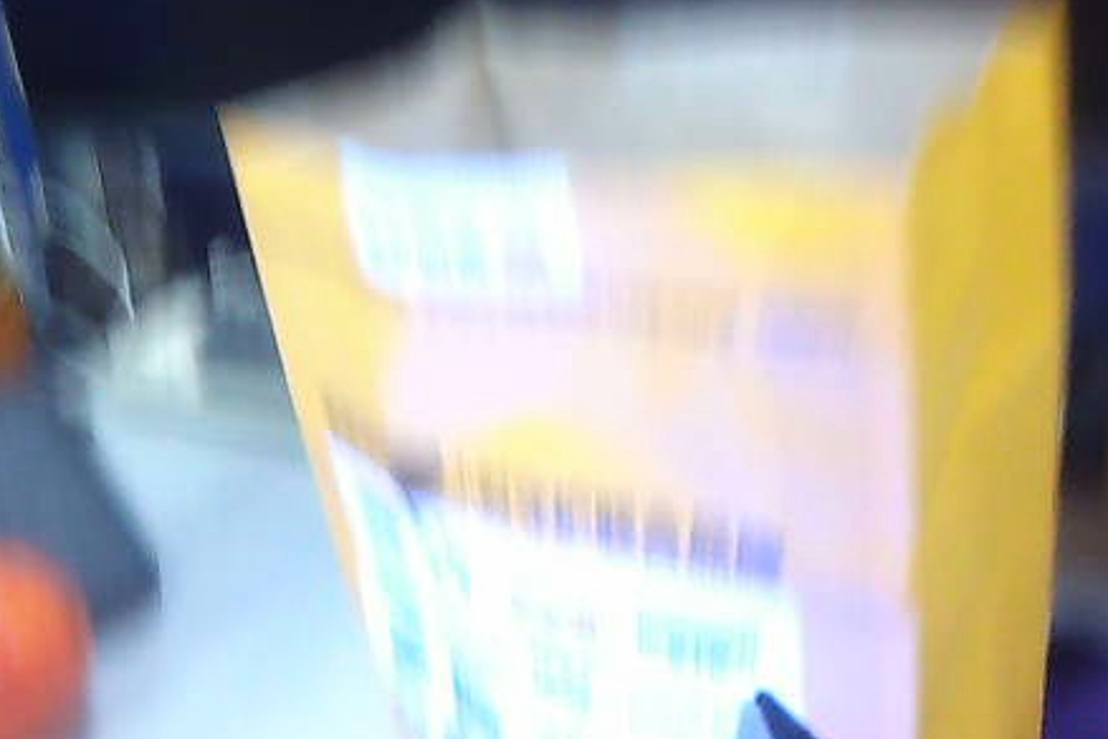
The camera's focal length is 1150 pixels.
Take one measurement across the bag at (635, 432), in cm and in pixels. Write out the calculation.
Physical size ~ 16.6 cm
Opposite edges: (305, 435), (1056, 429)
Size in the image = sqrt((1056 - 305)**2 + (435 - 429)**2) = 751 px
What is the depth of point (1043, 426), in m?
0.242
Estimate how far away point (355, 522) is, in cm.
27.8
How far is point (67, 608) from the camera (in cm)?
45.7
